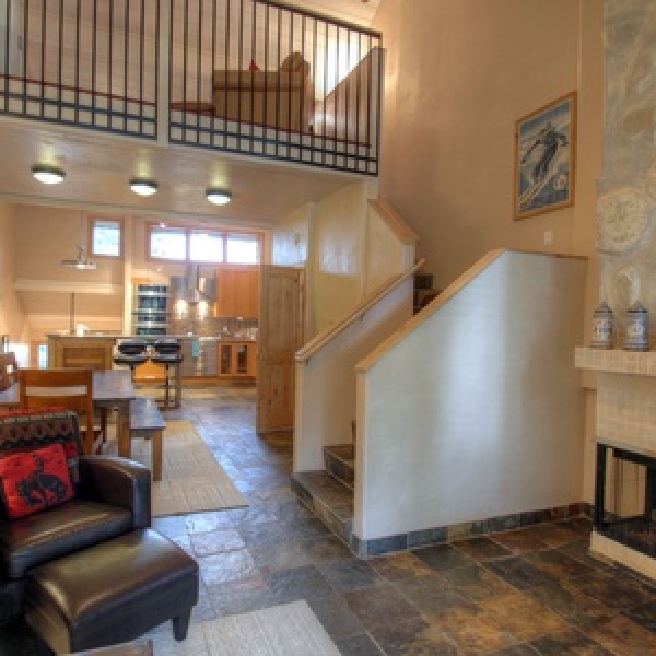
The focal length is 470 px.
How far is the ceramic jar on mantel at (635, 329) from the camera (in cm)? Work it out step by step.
Endpoints: (635, 302), (635, 350)
Real size: about 25.5 cm
Size in pixels = 350 - 302 = 48 px
Distance from the camera = focal length * real size / size in pixels = 470 * 25.5 / 48 = 249.7 cm
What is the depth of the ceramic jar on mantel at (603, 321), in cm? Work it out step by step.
Endpoints: (603, 301), (601, 348)
Real size: about 26.6 cm
Size in pixels = sqrt((603 - 601)^2 + (348 - 301)^2) = 47 px
Distance from the camera = focal length * real size / size in pixels = 470 * 26.6 / 47 = 266.0 cm
